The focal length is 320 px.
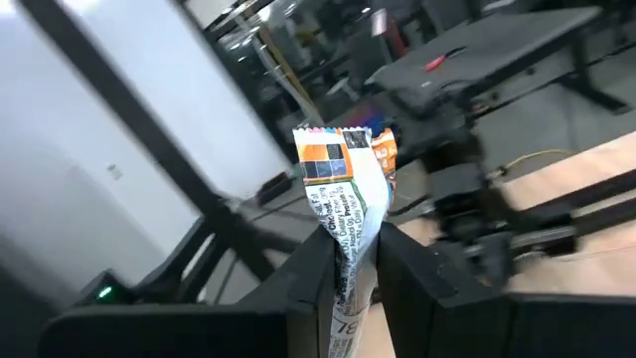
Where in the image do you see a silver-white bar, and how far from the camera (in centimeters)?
(347, 189), 10.5 centimeters

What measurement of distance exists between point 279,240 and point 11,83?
8.874 ft

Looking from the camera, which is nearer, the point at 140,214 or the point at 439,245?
the point at 439,245

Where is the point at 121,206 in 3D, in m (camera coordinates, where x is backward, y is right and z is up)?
(-2.566, -1.594, -0.216)

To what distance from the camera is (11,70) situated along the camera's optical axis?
2.161 m

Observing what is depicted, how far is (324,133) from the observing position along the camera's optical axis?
0.116 m

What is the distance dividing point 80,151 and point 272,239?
8.385 ft

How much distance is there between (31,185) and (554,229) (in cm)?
303.5

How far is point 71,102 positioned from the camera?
7.667 ft

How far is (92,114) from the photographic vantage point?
94.84 inches

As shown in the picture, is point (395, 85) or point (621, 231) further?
point (395, 85)

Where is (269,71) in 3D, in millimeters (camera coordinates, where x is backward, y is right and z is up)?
(-3030, -479, 1017)

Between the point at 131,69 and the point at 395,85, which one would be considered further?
the point at 131,69

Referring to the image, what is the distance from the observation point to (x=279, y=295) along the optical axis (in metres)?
0.060

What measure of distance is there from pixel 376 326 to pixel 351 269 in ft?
1.618

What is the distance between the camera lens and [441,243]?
0.339 metres

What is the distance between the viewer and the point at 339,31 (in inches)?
115.99

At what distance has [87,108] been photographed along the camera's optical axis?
2.391 metres
